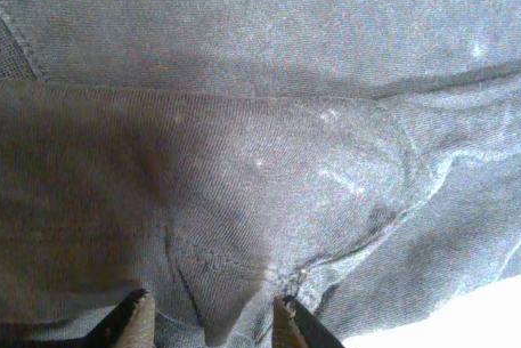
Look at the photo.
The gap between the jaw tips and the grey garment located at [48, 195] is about 5.0 cm.
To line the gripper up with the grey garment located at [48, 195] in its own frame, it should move 4.0 cm left and 2.9 cm up.
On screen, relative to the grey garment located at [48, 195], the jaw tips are lower.
